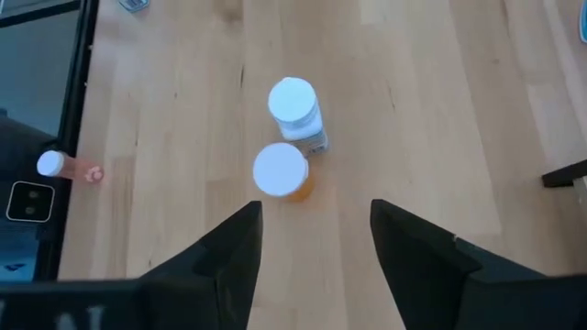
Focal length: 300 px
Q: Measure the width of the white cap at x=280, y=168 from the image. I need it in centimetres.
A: Roughly 4.6 centimetres.
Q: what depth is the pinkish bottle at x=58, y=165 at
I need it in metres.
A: The camera is 0.310 metres from the pinkish bottle at x=58, y=165.
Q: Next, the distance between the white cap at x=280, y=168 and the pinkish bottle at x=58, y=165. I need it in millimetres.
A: Best guess: 245 millimetres.
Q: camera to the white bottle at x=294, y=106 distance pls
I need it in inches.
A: 9.3 inches or so.
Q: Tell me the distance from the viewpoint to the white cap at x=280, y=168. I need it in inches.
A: Roughly 9.7 inches.
